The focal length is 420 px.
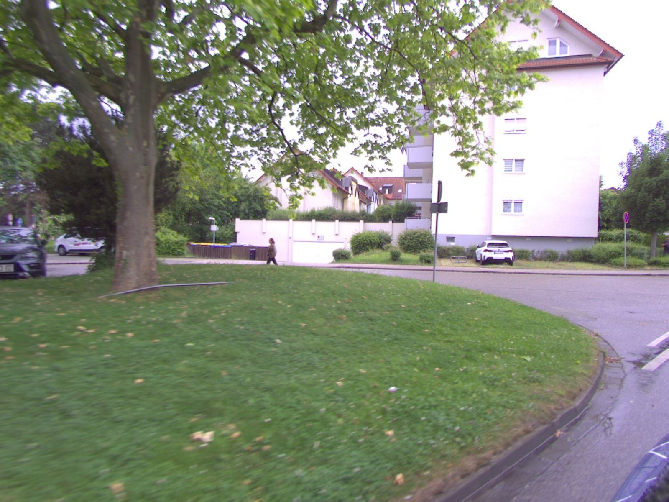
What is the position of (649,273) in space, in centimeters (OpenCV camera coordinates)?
(1535, 106, 2047)

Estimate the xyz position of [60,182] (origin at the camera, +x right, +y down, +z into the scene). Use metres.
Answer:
(-8.62, -2.09, 12.96)

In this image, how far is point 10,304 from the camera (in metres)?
5.46

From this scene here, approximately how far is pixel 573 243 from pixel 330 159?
22435 mm

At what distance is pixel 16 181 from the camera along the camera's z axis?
2346 centimetres

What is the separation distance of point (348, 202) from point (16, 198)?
39945 mm

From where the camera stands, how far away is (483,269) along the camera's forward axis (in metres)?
21.3

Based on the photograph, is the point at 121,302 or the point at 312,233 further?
the point at 312,233

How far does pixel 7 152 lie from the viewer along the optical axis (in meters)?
24.6

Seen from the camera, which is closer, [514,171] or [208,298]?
[208,298]

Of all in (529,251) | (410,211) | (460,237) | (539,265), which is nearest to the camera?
(539,265)

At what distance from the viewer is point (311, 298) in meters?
6.62

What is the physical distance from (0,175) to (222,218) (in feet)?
79.3

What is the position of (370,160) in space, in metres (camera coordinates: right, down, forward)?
(0.92, -2.24, 10.66)

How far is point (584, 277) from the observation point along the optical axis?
1808cm

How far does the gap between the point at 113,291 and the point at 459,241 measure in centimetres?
2735

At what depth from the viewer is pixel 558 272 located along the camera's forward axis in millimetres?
20564

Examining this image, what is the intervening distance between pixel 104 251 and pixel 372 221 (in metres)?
21.7

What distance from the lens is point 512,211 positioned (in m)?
29.5

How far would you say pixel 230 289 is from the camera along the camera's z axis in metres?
7.27

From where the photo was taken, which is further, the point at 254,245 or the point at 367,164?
the point at 254,245

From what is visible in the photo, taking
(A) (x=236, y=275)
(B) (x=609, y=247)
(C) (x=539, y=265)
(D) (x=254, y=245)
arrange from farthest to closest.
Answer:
1. (D) (x=254, y=245)
2. (B) (x=609, y=247)
3. (C) (x=539, y=265)
4. (A) (x=236, y=275)

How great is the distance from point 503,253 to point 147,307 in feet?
73.2
